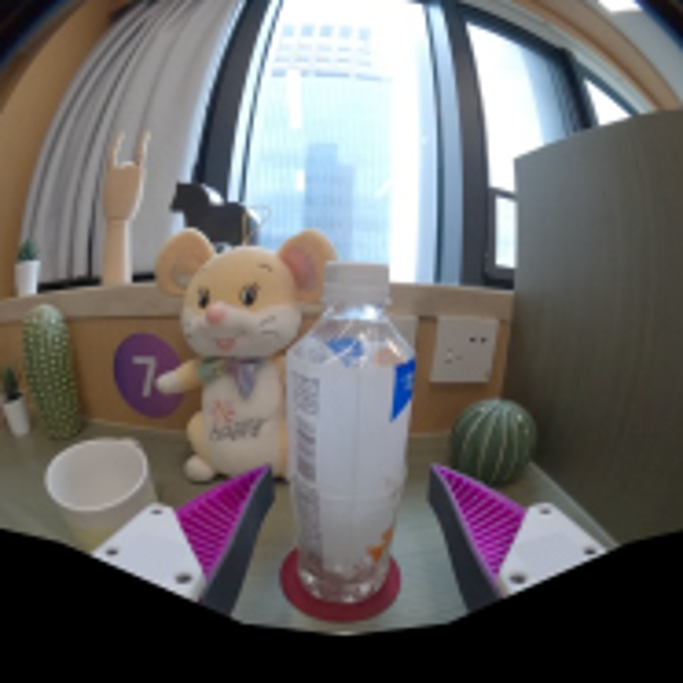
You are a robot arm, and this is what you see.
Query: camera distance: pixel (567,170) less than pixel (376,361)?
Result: no
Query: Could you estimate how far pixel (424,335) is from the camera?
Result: About 39.7 centimeters from the camera.
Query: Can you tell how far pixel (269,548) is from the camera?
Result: Depth: 22.3 centimeters.
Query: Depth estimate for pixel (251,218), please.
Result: Maybe 40.6 centimeters.
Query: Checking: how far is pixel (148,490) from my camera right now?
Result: About 17.3 centimeters.
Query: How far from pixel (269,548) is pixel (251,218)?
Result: My estimate is 39.3 centimeters.
